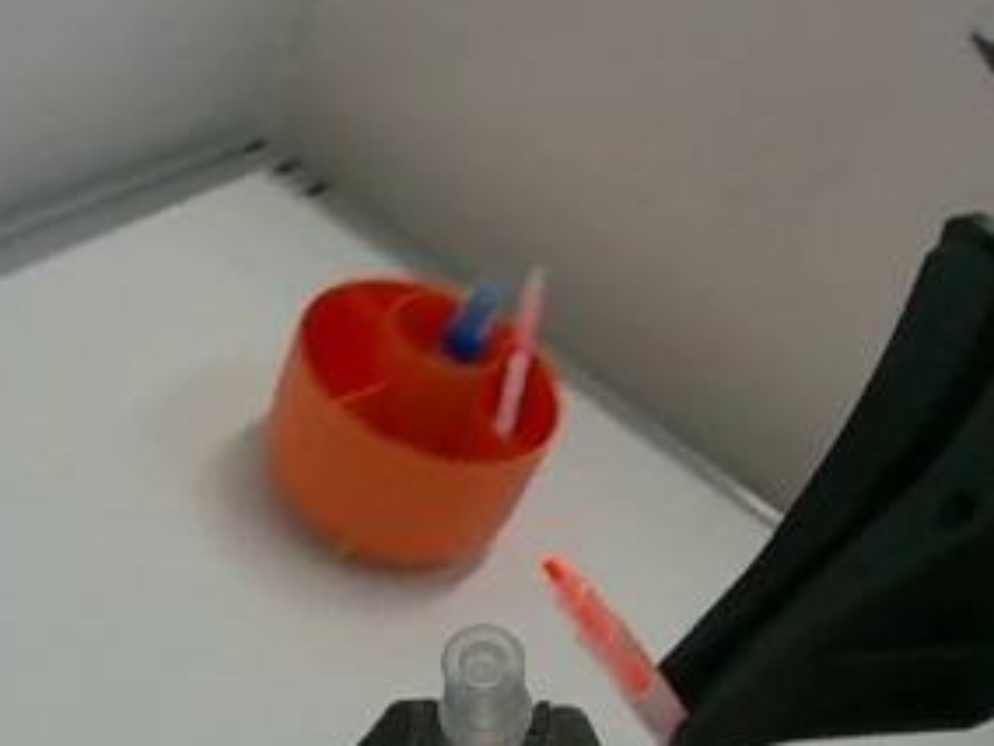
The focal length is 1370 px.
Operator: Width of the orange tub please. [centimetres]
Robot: Approx. 13.9cm.
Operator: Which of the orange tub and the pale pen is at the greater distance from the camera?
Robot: The orange tub.
